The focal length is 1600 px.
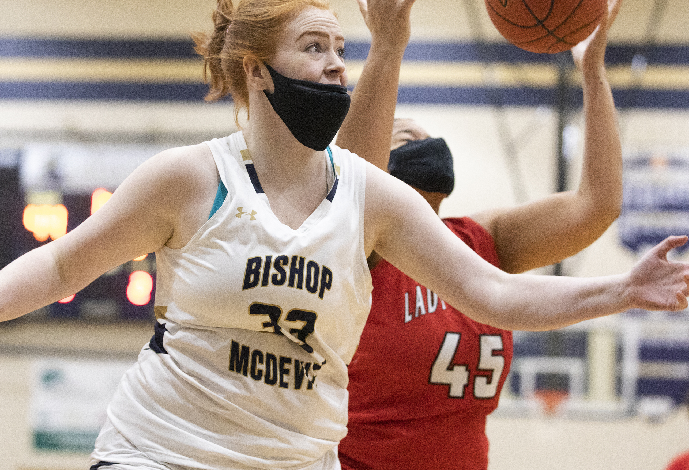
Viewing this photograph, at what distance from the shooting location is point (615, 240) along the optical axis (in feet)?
48.3

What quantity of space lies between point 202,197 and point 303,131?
1.20 ft

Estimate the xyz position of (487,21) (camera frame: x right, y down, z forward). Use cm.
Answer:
(141, -211, 1579)

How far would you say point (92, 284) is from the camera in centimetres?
1403

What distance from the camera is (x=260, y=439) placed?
3.50m

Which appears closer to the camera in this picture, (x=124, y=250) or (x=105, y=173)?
(x=124, y=250)

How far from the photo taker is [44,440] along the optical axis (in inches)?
597

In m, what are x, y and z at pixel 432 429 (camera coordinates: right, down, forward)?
(0.26, 0.59, 4.84)

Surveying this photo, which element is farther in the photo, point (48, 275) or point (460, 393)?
point (460, 393)

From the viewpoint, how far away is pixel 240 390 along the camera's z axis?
11.5 feet

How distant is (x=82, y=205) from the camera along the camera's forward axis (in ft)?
46.0

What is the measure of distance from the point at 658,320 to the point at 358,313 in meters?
11.1

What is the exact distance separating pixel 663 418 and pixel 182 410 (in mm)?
11359

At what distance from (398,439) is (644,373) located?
994 centimetres

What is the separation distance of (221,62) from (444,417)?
4.48 ft

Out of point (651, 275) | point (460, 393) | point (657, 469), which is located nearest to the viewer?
point (651, 275)

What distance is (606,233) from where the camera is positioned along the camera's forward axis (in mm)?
15093

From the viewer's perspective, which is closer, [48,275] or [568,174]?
[48,275]

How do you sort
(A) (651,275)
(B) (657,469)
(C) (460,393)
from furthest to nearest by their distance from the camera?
(B) (657,469), (C) (460,393), (A) (651,275)

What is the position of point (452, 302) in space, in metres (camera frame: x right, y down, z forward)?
(0.25, 0.16, 3.77)

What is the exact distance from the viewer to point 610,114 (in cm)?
521

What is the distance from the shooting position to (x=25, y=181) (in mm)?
14791

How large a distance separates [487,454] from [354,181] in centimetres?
155
